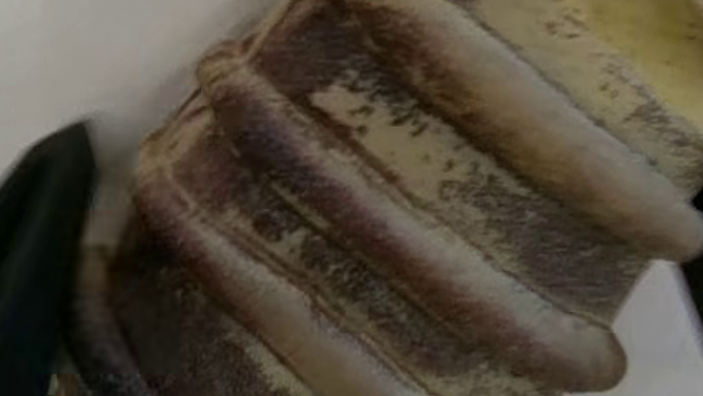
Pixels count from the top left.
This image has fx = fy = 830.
Of the loaf at pixel 511,167 and the point at 81,129, which lies nearer to the camera? Answer in a sentence. The loaf at pixel 511,167 is closest.
How long would a straight line from the loaf at pixel 511,167 to the point at 594,47 be? Tell me briefly. roughly 1.5 centimeters
From the camera, how far is the point at 533,390? Tell me briefly. 9.4 centimeters.
Estimate the camera's range to the point at 543,321. Tell me briefly. Maybe 8.9 centimeters.
From the camera, how far is the point at 508,258? Tell me briefly. Roughly 8.9 centimeters.
The point at 653,147 from the point at 533,390, distance? Tell me briefly. ~3.0 centimeters
